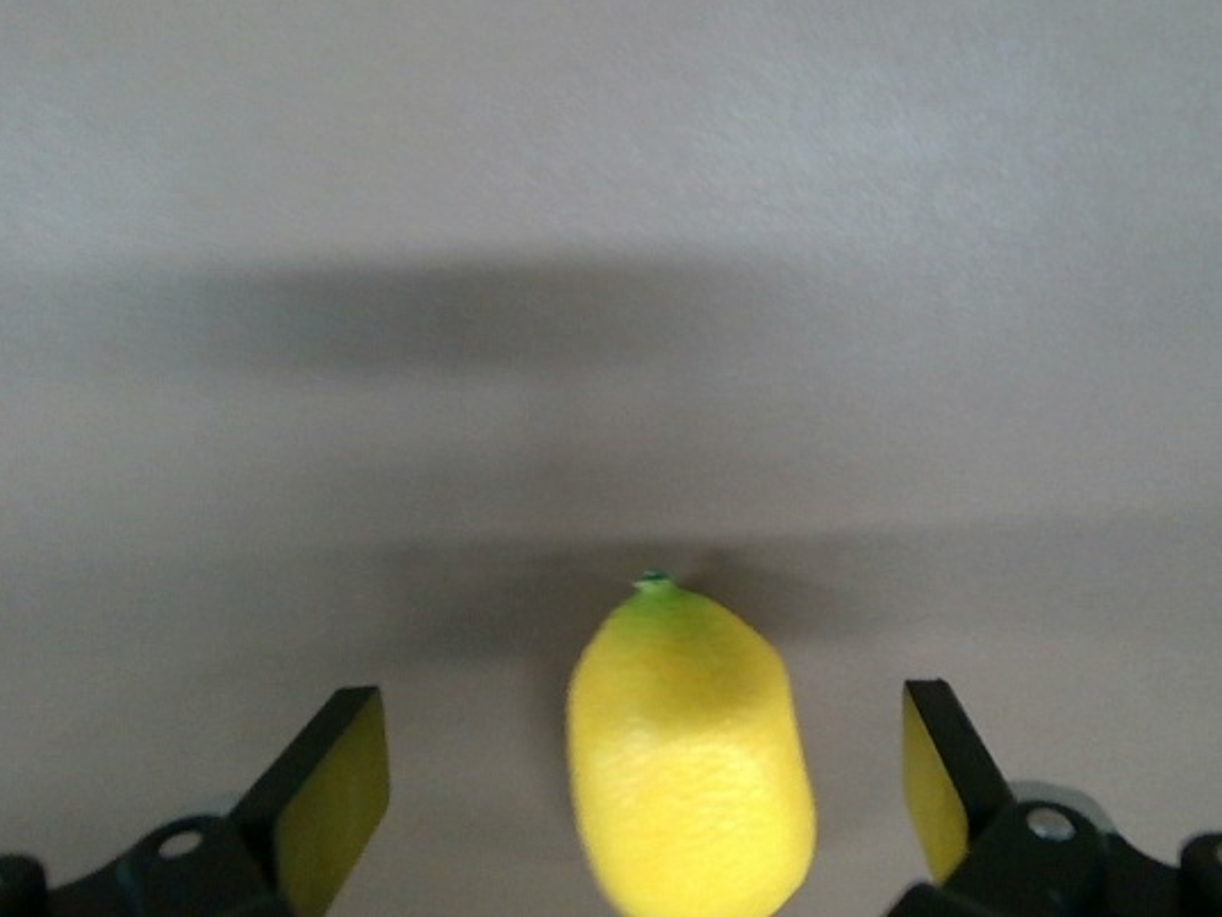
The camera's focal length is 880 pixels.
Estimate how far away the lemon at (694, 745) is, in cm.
22.1
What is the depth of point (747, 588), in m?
0.251
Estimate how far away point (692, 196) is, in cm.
23.3
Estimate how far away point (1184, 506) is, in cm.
24.8
